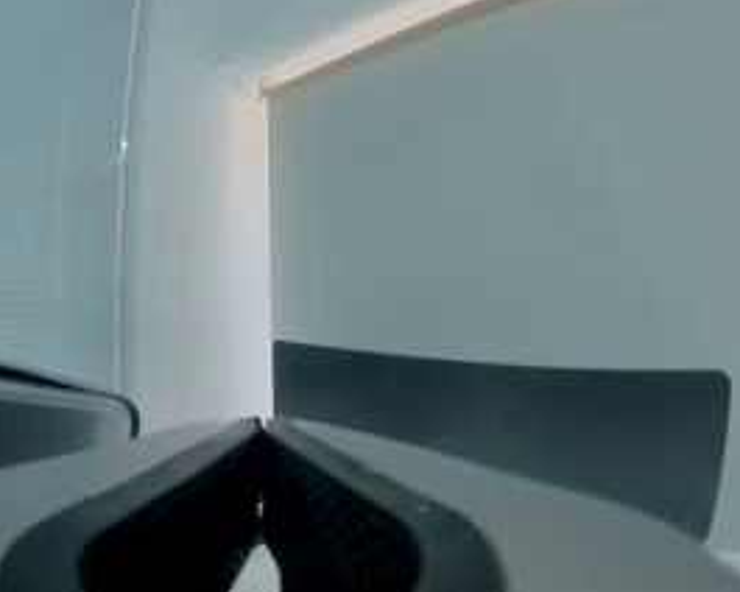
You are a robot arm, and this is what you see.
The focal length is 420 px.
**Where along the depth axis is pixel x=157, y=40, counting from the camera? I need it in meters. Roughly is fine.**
0.90 m or so.

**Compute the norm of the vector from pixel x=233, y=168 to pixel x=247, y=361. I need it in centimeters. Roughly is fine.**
56 cm or so.

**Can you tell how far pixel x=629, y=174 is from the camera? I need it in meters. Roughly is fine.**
0.67 m, roughly.

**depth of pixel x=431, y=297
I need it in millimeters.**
Pixel x=431, y=297 sits about 893 mm away.

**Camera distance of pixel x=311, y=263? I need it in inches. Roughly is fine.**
Looks like 42 in.

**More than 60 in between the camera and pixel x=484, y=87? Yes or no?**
No

